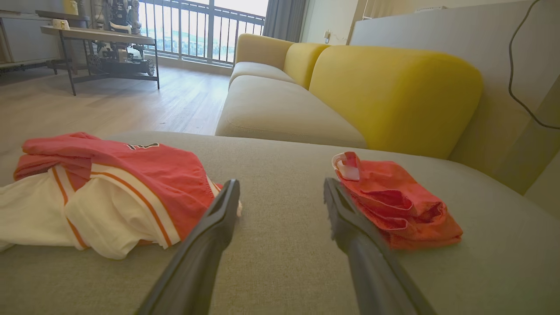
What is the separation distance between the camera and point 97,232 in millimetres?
202

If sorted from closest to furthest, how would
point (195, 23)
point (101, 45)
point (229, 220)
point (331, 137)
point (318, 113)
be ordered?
point (229, 220) → point (331, 137) → point (318, 113) → point (101, 45) → point (195, 23)

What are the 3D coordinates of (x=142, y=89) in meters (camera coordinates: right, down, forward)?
(-1.244, -0.557, 1.942)

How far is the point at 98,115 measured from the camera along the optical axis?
132.8cm

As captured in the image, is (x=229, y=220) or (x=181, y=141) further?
(x=181, y=141)

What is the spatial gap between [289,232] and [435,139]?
2.472ft

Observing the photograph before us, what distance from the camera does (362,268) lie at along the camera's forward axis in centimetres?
6.4

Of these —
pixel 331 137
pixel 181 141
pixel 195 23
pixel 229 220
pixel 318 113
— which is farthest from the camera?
pixel 195 23

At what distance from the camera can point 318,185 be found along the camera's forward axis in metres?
0.372

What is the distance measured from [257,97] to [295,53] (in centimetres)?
127.5

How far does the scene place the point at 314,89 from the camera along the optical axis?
1.478 metres

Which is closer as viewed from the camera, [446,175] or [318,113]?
[446,175]

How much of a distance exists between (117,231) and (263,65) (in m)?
2.245

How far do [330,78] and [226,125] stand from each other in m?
0.776

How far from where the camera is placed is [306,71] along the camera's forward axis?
65.29 inches

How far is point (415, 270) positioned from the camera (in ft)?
0.850

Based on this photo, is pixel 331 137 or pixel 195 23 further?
pixel 195 23

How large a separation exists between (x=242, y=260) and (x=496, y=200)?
0.575 m

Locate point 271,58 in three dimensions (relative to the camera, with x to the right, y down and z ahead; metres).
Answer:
(-0.075, -1.083, 2.524)

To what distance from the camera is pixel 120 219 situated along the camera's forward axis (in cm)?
21.1

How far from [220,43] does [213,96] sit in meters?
1.543

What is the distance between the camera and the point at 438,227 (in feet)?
0.883

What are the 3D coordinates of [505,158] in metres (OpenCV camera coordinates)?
(0.731, 0.026, 0.654)
